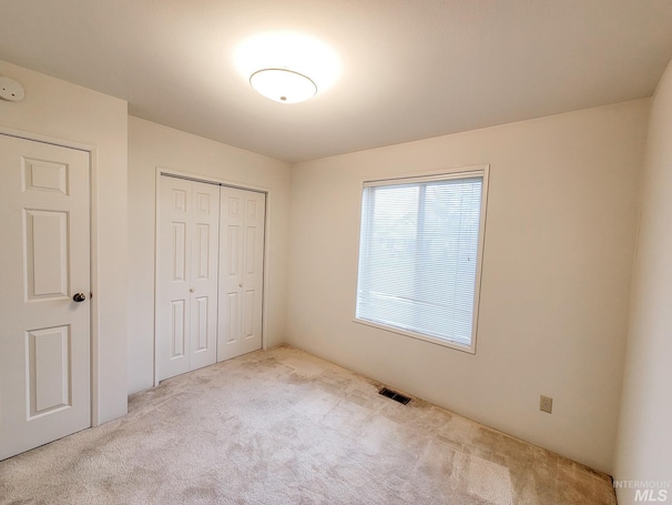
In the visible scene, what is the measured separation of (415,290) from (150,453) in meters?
2.39

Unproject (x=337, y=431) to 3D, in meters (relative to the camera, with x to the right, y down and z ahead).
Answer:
(0.01, 1.38, 2.23)

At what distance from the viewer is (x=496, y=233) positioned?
231cm

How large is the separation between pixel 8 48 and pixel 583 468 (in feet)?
14.0

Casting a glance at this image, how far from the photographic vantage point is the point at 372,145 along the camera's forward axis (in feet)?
9.76

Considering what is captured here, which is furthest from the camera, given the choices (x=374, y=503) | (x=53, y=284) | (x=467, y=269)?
(x=467, y=269)

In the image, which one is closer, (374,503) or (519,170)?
(374,503)

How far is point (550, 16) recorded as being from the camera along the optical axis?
1185mm

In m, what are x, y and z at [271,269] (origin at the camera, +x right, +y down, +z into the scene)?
(-0.84, 0.22, 3.77)

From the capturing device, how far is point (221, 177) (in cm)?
312

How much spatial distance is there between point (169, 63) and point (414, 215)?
2192 mm

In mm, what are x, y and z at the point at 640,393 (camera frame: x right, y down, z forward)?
(1537, 711, 1451)

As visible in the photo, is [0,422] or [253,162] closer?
[0,422]

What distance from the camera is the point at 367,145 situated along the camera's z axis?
9.80ft

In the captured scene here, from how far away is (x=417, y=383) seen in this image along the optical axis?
274 cm

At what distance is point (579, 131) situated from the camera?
6.42 ft

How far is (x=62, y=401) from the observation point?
2012 mm

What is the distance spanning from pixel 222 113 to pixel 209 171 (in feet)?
2.81

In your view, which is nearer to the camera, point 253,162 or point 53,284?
point 53,284

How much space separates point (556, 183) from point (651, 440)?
1.54 m

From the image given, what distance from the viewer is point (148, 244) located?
8.67ft

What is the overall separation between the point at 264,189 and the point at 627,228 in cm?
328

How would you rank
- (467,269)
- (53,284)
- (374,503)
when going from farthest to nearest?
(467,269) > (53,284) > (374,503)
